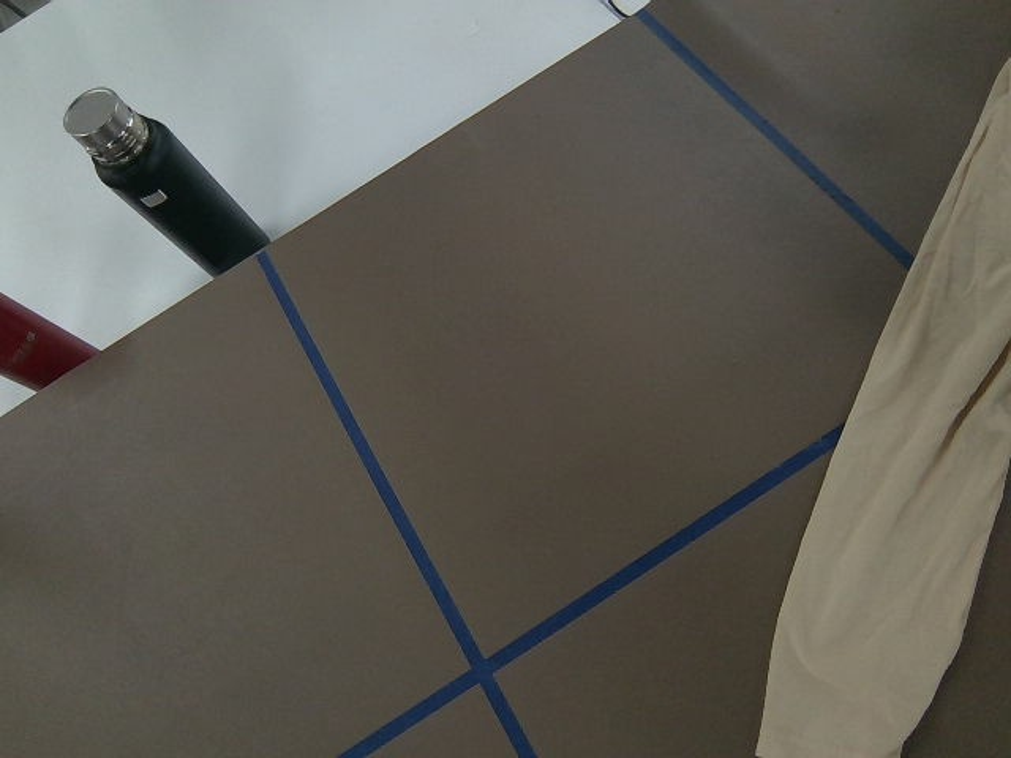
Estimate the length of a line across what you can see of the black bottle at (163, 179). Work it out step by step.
True span ≈ 6.6 cm
Endpoints: (134, 208), (189, 154)
Apparent span = √((189 - 134)² + (208 - 154)²) = 77 px
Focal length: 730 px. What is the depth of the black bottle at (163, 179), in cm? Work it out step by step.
Distance from the camera = focal length · true span / apparent span = 730 · 6.6 / 77 = 62.6 cm
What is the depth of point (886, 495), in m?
0.462
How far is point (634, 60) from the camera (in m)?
0.638
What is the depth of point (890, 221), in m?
0.534
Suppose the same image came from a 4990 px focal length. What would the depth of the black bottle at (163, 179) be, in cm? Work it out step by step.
Distance from the camera = focal length · true span / apparent span = 4990 · 6.6 / 77 = 427.7 cm
